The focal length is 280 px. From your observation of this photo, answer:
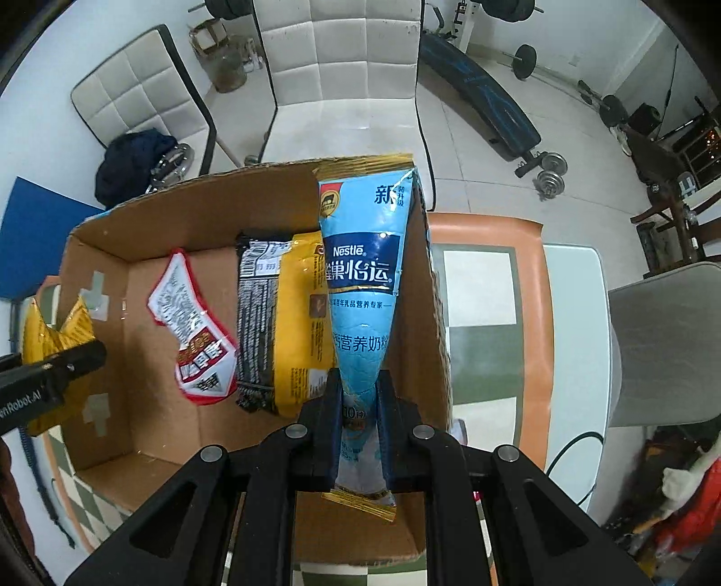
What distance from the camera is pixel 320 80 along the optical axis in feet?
1.79

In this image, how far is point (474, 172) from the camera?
40.82 inches

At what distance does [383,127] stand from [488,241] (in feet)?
1.66

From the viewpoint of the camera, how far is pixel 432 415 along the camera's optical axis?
14.7 centimetres

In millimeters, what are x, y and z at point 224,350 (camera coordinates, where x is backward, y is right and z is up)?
(-220, -119, -38)

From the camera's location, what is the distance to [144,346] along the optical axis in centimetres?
23.9

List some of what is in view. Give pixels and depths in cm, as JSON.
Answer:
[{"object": "blue Nestle milk powder pouch", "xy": [365, 279], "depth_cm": 10.3}]

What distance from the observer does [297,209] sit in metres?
0.18

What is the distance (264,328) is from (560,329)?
12.07 inches

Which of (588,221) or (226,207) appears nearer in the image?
(226,207)

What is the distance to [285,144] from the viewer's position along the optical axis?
0.58 metres

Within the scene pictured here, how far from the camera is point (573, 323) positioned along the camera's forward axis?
25.6 centimetres

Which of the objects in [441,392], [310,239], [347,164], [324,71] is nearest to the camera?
[347,164]

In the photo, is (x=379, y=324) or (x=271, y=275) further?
(x=271, y=275)

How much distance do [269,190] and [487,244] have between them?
0.21 meters

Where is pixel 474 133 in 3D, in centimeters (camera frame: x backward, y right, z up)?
(-107.7, 55.3, 83.8)

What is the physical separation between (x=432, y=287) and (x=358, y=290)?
0.167ft

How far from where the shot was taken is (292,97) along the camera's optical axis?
1.921ft
